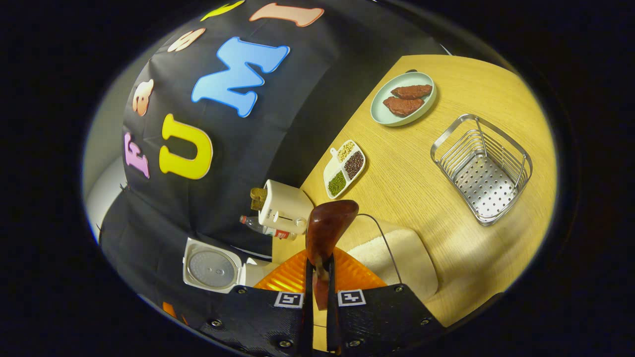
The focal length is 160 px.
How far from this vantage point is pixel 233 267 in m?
0.465

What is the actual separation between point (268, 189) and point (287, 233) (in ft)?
0.654

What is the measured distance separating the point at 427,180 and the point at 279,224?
1.448ft

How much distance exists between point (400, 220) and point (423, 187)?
77mm

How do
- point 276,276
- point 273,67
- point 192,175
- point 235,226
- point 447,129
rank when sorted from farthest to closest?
1. point 235,226
2. point 192,175
3. point 273,67
4. point 447,129
5. point 276,276

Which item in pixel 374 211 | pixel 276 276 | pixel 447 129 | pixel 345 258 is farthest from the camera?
pixel 374 211

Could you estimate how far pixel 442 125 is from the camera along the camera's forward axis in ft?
0.711

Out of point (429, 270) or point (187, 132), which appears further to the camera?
point (187, 132)

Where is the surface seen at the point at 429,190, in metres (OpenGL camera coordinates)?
(0.185, -0.017, -0.218)

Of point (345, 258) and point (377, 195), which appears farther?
point (377, 195)

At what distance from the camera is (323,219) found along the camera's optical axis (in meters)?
0.088

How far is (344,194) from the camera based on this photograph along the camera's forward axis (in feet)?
1.438

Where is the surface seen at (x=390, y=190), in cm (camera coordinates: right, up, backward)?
(14.7, -2.1, -30.0)

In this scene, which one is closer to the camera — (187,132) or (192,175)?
(187,132)

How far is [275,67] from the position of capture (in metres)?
0.409

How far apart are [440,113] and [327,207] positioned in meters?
0.324

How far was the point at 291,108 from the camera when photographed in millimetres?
520

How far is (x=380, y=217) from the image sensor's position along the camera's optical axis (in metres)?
0.295

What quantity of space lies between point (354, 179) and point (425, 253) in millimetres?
272

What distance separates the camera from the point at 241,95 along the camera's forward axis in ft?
1.510

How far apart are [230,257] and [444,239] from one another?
2.112 ft

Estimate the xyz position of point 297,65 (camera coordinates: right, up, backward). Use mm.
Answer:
(-69, 457, -414)

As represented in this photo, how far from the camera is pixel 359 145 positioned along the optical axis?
45.3 centimetres
